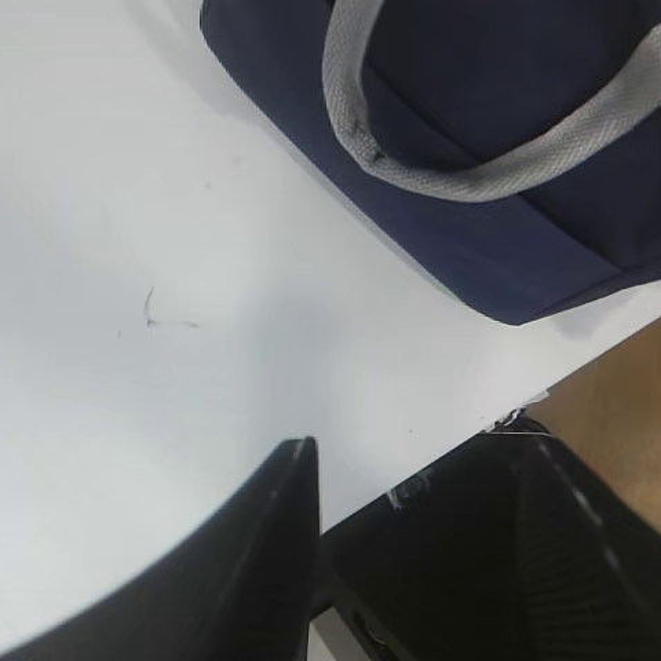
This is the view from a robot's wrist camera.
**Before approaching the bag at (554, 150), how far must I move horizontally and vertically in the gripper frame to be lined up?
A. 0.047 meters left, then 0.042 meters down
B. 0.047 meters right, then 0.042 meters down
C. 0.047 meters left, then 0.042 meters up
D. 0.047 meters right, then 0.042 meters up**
D

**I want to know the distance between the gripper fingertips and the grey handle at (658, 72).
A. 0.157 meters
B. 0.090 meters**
A

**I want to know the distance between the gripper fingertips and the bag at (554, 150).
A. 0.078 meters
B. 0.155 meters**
B

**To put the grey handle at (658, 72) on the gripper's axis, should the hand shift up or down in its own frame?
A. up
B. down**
A

